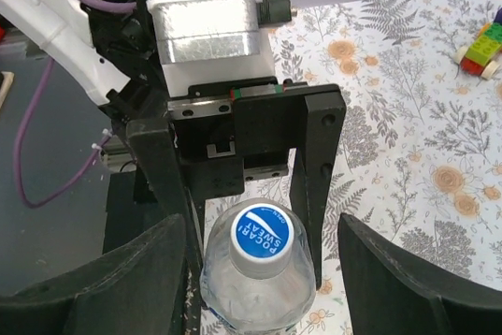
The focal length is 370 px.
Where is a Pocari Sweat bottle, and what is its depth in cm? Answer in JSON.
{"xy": [257, 279], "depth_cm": 18.2}
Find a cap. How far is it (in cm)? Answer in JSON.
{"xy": [261, 227], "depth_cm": 16.8}
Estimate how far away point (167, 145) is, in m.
0.188
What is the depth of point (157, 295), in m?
0.111
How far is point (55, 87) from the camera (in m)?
0.671
